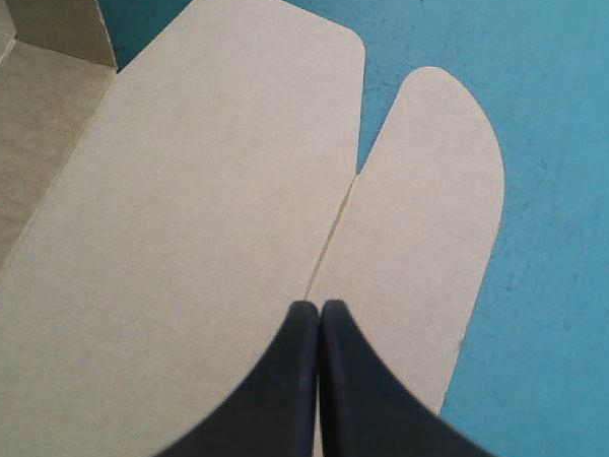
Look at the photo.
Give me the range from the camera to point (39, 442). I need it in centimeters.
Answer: The camera is 30.8 centimeters from point (39, 442).
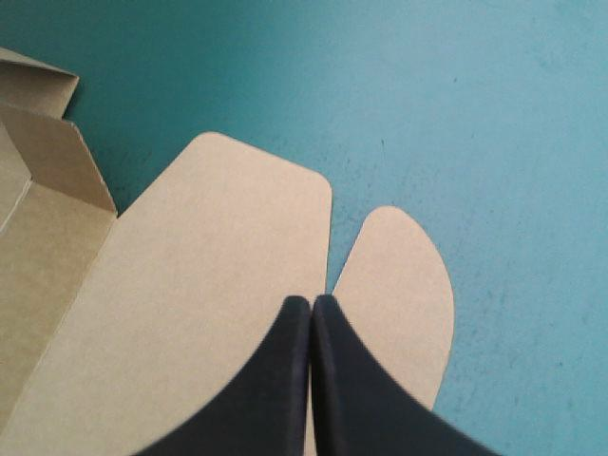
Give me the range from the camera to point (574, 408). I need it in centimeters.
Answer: The camera is 34.3 centimeters from point (574, 408).
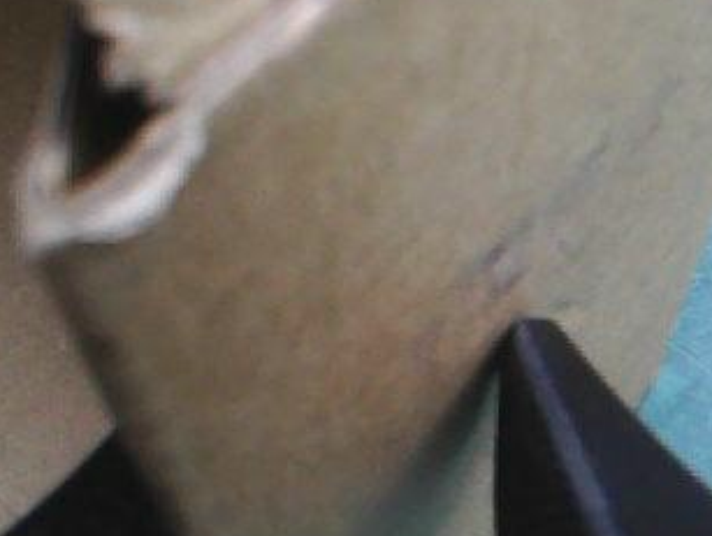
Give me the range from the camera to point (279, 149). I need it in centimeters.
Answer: The camera is 6.1 centimeters from point (279, 149).
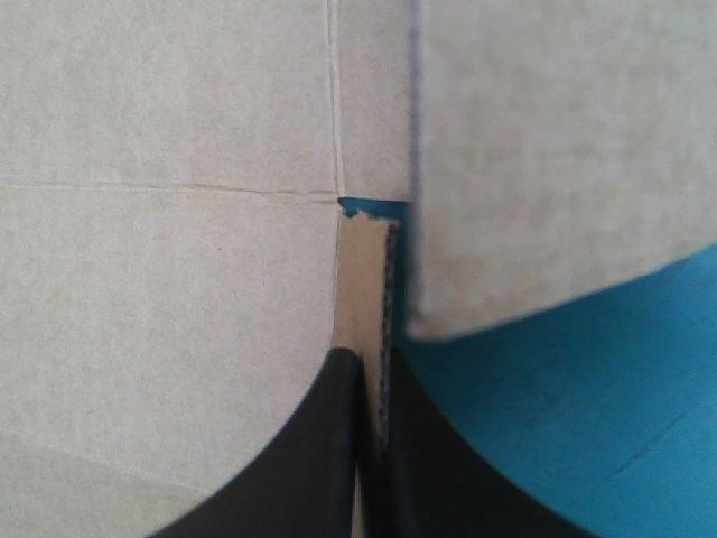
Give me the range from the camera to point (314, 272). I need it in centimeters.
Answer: The camera is 16.9 centimeters from point (314, 272).
